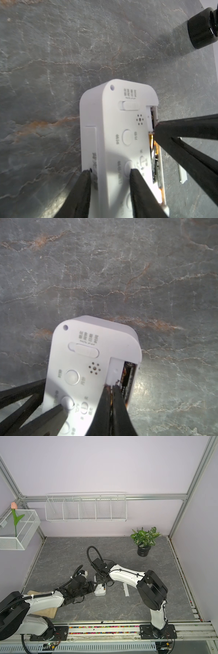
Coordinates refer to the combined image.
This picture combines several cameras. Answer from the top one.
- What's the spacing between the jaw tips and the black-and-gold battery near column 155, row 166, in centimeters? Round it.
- about 5 centimeters
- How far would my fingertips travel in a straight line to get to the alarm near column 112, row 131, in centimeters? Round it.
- about 3 centimeters
